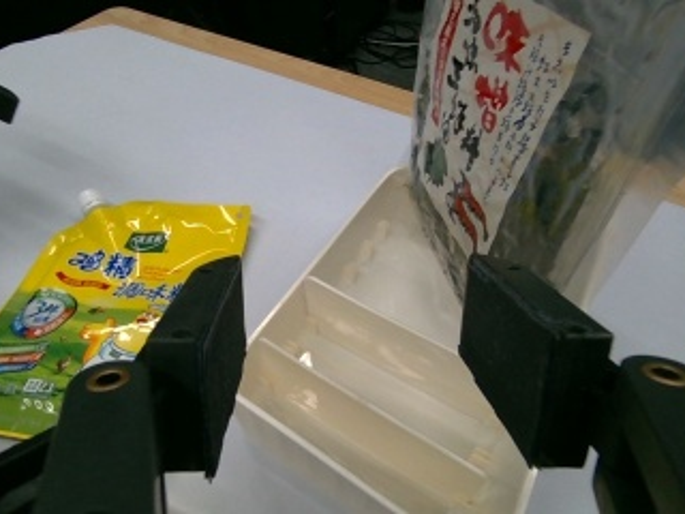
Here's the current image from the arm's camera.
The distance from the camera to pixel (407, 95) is 53 centimeters.
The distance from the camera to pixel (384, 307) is 33 centimeters.
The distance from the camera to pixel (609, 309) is 34 centimeters.
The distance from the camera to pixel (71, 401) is 6 centimeters.
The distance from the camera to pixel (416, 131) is 30 centimeters.
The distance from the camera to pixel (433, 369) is 26 centimeters.
